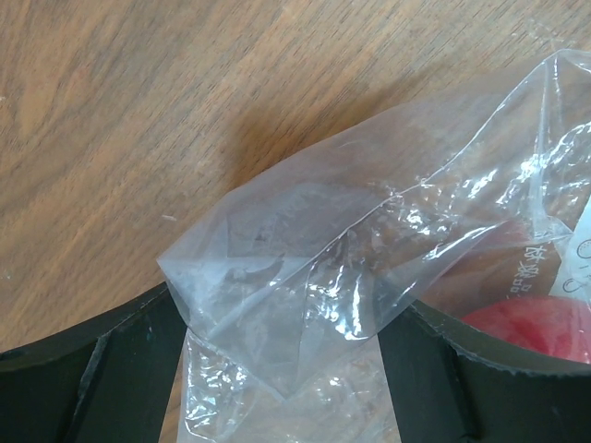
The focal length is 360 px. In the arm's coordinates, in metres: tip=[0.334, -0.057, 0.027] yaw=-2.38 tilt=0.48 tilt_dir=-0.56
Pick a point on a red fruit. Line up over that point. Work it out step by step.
Red fruit: pixel (545, 325)
Where the gripper would land: (281, 283)
Offset right in the picture ≈ 0.104 m
Offset up in the picture ≈ -0.010 m
Picture right, in the arm's axes = (cos(yaw), sin(yaw)) = (cos(-2.38), sin(-2.38)) = (-0.724, -0.690)
Picture up, in the arm's axes = (-sin(yaw), cos(yaw)) = (0.690, -0.724)
Move = offset right × picture right + offset up × picture up = 0.104 × (-0.724, -0.690) + (-0.010) × (0.690, -0.724) = (-0.082, -0.065) m
New position = tip + move = (0.334, -0.057) + (-0.082, -0.065) = (0.252, -0.122) m
Length of the move = √((-0.082)² + (-0.065)²) = 0.105 m
Already lined up (within 0.02 m)? 0.105 ≥ 0.02, so no
